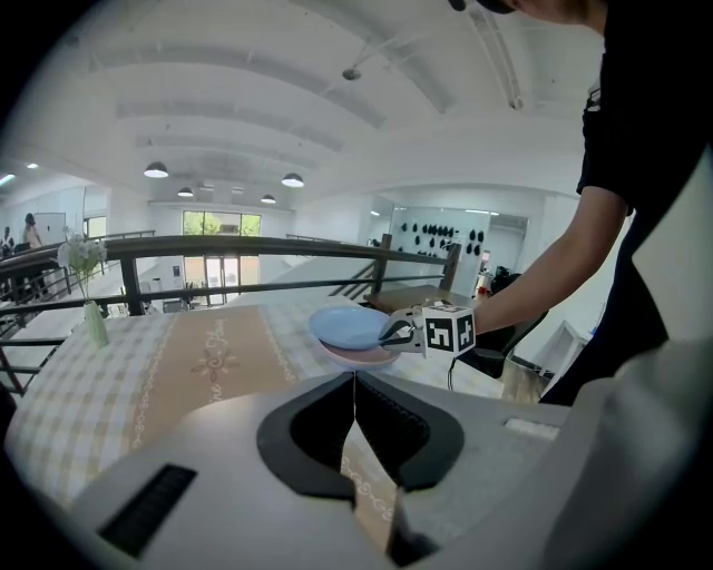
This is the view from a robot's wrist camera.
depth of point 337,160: 152.3in
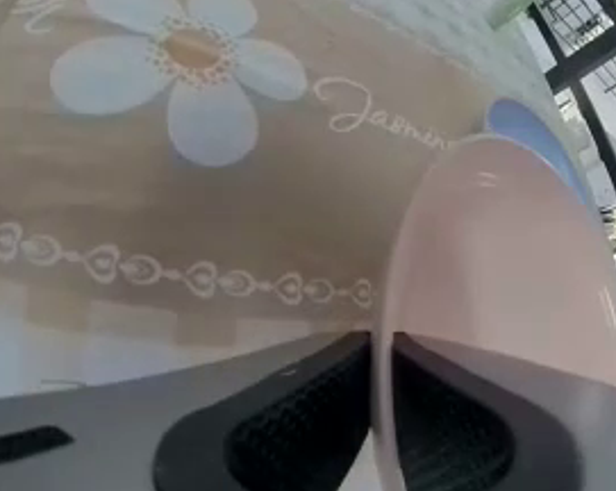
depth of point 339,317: 8.8in
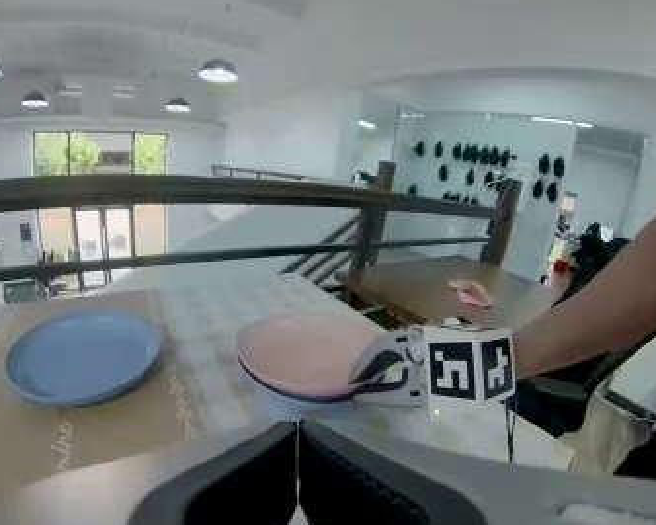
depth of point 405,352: 12.9in
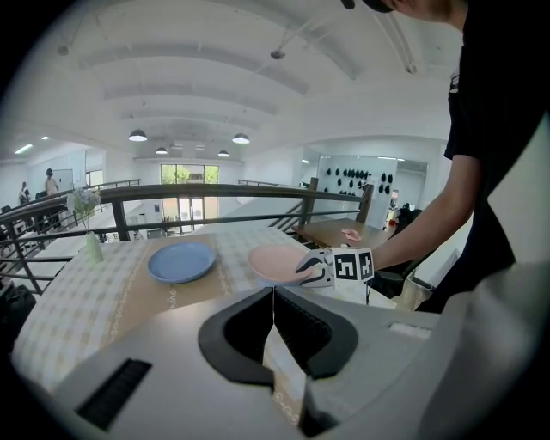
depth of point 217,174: 215.4in
